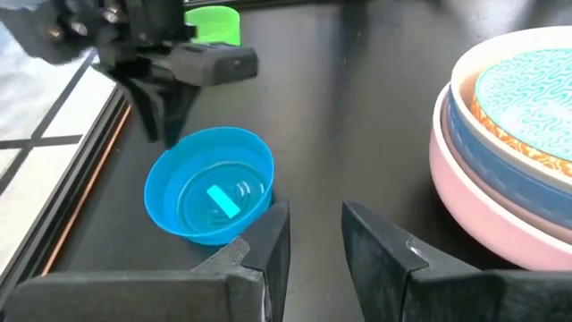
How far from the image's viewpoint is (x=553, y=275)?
0.035 metres

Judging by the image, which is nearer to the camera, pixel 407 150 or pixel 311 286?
pixel 311 286

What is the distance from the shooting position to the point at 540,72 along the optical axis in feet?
0.620

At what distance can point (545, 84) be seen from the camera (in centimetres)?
18.1

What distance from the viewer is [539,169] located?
0.452 feet

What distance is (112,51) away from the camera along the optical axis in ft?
0.647

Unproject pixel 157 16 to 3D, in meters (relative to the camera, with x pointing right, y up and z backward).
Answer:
(-0.087, 0.098, -0.191)

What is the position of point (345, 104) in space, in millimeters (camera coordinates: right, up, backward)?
(69, 74, -354)

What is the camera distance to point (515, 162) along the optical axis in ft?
0.481

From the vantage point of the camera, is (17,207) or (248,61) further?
(17,207)

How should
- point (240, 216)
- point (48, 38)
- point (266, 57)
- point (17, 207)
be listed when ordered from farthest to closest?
1. point (17, 207)
2. point (266, 57)
3. point (240, 216)
4. point (48, 38)

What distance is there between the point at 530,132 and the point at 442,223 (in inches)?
4.28

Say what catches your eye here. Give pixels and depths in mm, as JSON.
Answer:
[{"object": "teal patterned bowl", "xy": [528, 89], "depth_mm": 180}]

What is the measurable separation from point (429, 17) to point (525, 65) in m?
0.324

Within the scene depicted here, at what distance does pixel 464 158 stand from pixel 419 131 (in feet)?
0.446

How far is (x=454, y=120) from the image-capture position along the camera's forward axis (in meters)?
0.189

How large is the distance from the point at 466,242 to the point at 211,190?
0.232m

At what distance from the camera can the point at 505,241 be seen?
0.564 feet
